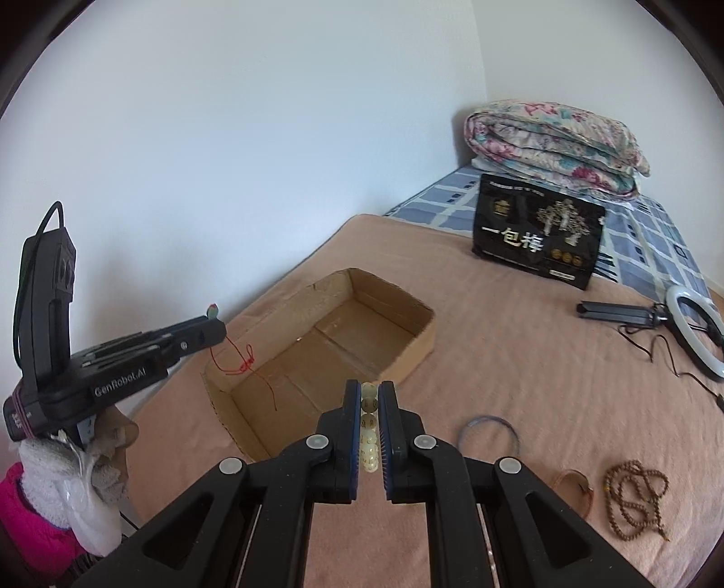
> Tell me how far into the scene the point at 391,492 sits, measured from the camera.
About 6.6 cm from the camera.
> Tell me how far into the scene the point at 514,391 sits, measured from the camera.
About 28.6 cm from the camera.
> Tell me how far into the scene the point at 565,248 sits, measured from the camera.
About 36.6 cm from the camera.
